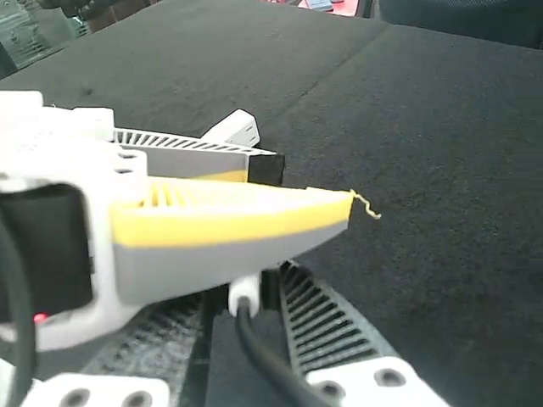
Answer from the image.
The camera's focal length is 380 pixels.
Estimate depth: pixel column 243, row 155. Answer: About 13.7 cm.
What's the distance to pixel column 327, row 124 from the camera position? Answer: About 35.6 cm.
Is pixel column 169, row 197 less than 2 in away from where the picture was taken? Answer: No.
